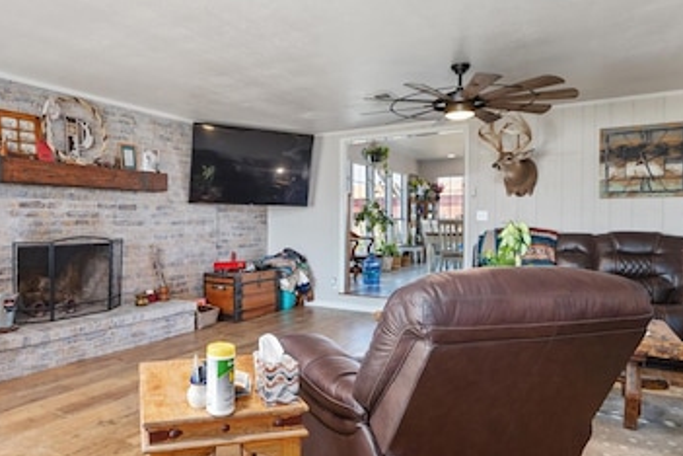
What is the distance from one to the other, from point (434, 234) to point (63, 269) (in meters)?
6.75

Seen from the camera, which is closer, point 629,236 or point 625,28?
point 625,28

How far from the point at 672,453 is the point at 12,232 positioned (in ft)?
15.0

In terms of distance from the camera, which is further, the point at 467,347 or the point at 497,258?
the point at 497,258

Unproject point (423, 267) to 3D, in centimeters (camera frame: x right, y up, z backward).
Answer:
(161, -85, -1096)

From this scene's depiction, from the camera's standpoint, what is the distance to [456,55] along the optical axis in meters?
3.64

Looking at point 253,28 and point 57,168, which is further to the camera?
point 57,168

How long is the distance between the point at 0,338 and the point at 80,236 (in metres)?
1.27

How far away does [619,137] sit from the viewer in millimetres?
5354

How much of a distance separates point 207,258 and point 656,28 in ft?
15.3

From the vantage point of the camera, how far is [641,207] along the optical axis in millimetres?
5306

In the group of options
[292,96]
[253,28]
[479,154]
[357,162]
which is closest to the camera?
[253,28]

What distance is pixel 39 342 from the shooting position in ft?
11.2

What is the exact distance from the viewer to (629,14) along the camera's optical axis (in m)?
3.10

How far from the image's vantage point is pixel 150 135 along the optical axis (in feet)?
16.4

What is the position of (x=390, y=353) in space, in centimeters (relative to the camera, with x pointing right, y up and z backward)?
(12, -36, -145)

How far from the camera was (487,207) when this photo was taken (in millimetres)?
5866

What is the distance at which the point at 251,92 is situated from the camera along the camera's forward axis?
14.7 ft

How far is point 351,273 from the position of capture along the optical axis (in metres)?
7.57

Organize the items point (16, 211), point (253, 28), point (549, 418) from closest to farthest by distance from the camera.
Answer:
point (549, 418), point (253, 28), point (16, 211)

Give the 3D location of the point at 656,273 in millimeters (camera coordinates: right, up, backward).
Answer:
(2647, -393, -4775)

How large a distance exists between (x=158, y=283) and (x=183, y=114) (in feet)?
6.25

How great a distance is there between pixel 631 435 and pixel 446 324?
7.61 ft
